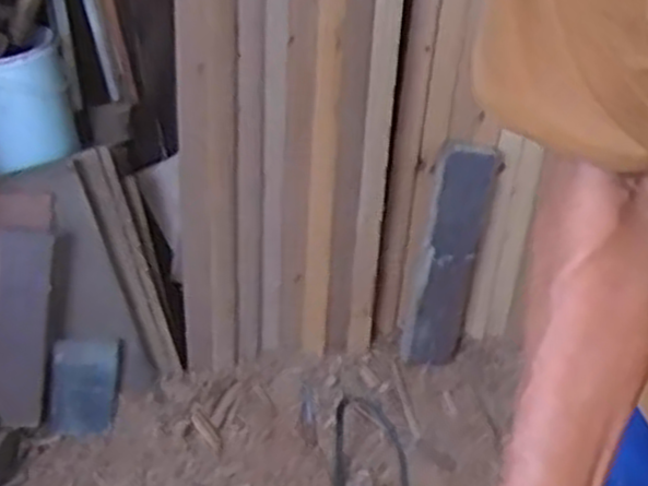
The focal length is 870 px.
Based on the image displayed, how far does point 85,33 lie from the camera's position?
1474 millimetres

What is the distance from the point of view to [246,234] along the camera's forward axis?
131.5 centimetres

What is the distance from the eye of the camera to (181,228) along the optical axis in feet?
4.339

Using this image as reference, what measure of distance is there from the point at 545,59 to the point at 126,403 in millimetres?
1012

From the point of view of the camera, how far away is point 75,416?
48.49 inches

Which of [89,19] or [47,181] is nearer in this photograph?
[47,181]

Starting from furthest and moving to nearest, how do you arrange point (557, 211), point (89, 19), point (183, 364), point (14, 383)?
point (89, 19) → point (183, 364) → point (14, 383) → point (557, 211)

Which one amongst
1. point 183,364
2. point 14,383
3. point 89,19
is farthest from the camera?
point 89,19

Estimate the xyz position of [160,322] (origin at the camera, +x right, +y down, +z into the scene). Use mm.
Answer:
(-243, 118, 1309)

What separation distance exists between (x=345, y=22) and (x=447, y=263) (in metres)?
0.391

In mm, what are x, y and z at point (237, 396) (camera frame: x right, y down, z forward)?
(-129, 231, 1320)

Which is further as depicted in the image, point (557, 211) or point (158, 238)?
point (158, 238)

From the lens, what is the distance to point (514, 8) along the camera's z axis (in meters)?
0.385

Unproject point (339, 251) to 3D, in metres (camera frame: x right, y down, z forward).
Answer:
(0.023, 0.013, 1.321)

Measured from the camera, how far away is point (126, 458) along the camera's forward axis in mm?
1233

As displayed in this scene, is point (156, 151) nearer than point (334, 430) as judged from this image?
No

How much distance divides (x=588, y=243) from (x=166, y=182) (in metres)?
0.981

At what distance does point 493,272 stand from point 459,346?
136 mm

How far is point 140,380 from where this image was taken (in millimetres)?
1279

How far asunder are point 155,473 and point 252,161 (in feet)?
1.497

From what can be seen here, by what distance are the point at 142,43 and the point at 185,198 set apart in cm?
32.2

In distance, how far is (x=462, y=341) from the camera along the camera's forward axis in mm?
1400

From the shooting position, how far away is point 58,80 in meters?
1.251
